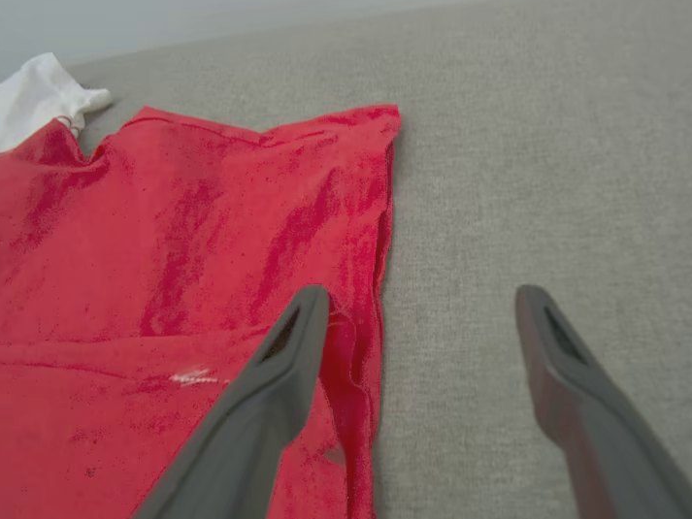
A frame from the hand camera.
The spot at pixel 529,184 appears at a camera distance of 23.2 centimeters.
The scene depth at the spot at pixel 109,128 is 36.7 centimeters.
The straight-line distance between the spot at pixel 298,11 and the spot at pixel 529,184 is 46.6 centimeters.
Going straight from the spot at pixel 454,230 to the spot at pixel 109,128 covers 27.4 centimeters.
The actual distance between the spot at pixel 619,315 and the spot at pixel 29,485 is close to 25.3 centimeters.
Seen from the camera, the spot at pixel 298,11 lies at a depth of 58.9 centimeters.
The camera sees the spot at pixel 297,15 at a depth of 59.1 centimeters.
By my estimate, the spot at pixel 619,315 is 18.2 centimeters from the camera.
